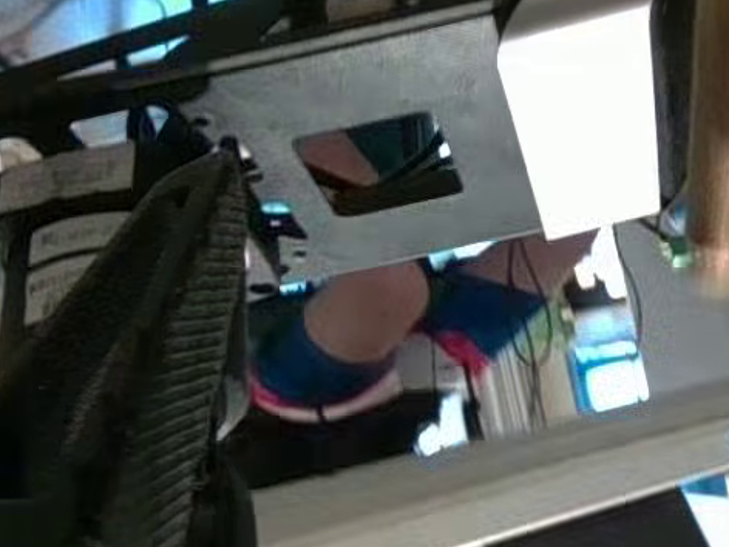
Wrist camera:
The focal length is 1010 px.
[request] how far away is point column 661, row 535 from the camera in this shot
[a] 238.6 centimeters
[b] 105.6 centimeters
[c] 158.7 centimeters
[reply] b
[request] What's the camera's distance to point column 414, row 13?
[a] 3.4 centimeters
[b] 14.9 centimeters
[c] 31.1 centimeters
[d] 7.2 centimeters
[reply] c
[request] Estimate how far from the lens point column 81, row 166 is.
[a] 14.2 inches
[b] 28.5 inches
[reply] a
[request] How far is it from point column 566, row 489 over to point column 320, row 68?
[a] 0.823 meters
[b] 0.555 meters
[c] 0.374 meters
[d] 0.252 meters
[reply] a
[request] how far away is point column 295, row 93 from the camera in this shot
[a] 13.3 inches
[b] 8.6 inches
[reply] a
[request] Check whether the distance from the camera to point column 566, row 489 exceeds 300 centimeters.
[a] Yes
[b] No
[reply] b
